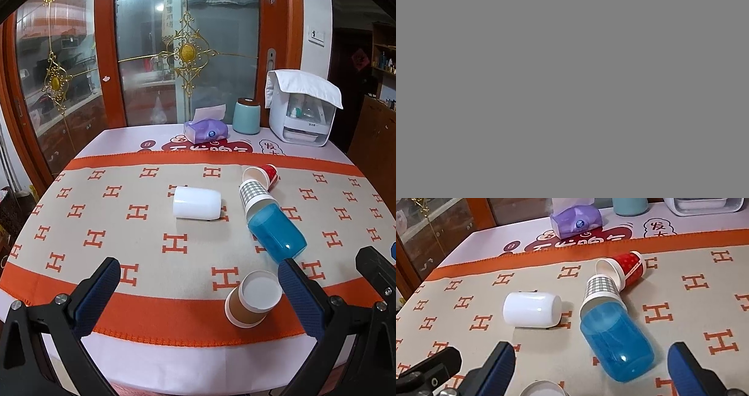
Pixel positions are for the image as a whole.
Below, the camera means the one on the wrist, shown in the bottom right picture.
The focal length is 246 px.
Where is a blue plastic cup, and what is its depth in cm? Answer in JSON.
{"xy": [616, 342], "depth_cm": 30.7}
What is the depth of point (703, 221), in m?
0.638
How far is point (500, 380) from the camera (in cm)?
9.9
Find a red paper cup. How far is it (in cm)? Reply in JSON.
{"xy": [626, 266], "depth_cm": 43.8}
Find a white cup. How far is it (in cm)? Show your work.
Pixel: (532, 310)
Edge pixels: (502, 310), (562, 310)
Size in the image = 562 − 502 = 60 px
Actual size ≈ 10.5 cm
Depth = focal length × actual size / size in the image = 246 × 10.5 / 60 = 43.0 cm
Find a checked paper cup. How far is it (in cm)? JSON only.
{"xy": [602, 288], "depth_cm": 38.3}
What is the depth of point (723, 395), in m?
0.078
